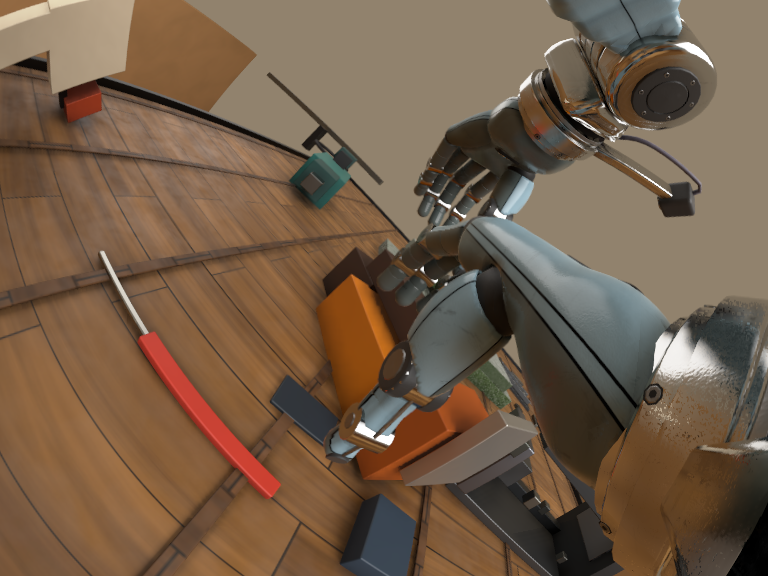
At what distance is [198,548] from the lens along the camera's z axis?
5.95 inches

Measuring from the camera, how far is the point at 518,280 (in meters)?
0.090

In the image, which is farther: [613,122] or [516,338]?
[613,122]

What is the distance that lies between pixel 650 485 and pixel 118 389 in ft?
0.978

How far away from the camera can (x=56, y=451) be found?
0.115 metres

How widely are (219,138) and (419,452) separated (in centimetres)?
85.7

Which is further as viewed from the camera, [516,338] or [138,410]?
[138,410]

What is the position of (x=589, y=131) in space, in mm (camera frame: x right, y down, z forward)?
(119, -90, 148)

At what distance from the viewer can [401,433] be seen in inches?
12.73

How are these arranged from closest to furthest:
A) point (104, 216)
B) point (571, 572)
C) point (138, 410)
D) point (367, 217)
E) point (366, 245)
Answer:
point (138, 410) → point (104, 216) → point (571, 572) → point (366, 245) → point (367, 217)

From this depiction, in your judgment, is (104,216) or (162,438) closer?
(162,438)

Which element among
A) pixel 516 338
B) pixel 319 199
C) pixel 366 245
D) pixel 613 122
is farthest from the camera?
pixel 366 245

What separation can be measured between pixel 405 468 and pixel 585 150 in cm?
33.2

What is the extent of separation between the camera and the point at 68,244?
0.697ft

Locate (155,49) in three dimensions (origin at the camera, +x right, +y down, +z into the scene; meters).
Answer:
(-1.952, -2.037, 1.781)

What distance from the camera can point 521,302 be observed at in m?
0.084

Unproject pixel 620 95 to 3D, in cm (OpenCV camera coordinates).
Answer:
(11.1, -9.1, 10.7)

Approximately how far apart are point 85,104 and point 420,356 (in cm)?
55.9

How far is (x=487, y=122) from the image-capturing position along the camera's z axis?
8.08 inches

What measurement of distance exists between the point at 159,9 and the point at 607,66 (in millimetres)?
3121

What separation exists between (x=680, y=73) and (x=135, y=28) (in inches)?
124.14

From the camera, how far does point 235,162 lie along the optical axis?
0.715 m

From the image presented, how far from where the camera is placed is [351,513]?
0.285m
